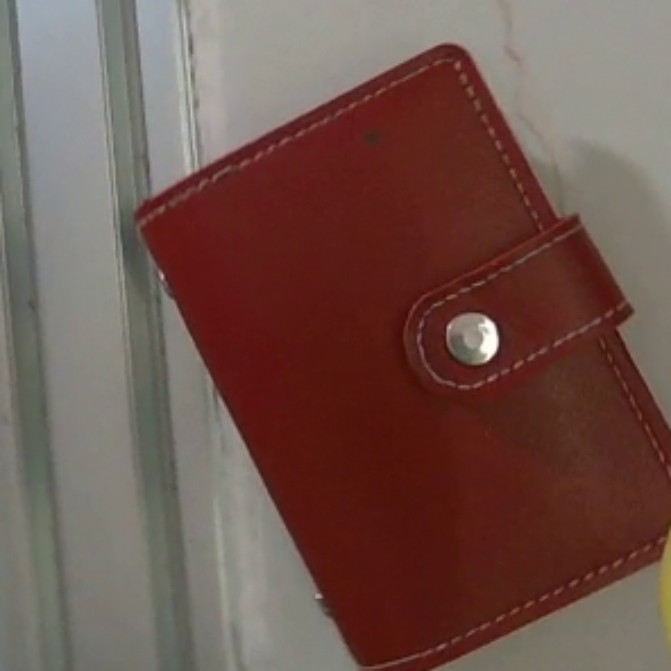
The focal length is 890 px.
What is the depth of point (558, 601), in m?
0.16
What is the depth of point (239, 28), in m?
0.20
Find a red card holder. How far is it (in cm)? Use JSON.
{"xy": [404, 325], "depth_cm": 16.7}
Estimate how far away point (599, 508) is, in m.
0.16
